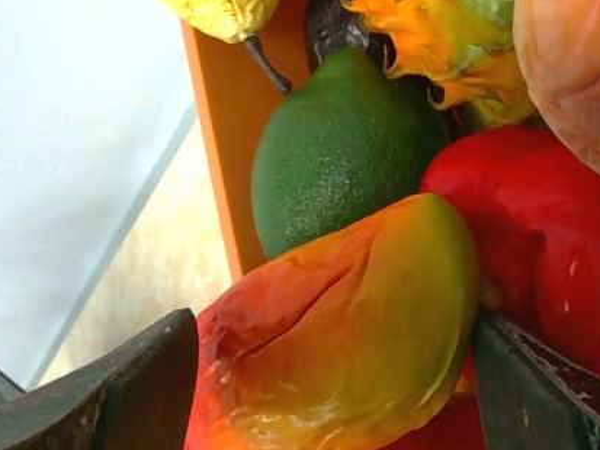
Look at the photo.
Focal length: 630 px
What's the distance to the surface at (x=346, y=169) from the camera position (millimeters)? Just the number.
173
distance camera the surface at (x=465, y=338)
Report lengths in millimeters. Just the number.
132
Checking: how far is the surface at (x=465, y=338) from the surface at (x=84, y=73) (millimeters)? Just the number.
430
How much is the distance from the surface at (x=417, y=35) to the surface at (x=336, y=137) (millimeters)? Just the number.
36
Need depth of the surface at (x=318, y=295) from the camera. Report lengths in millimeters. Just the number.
132
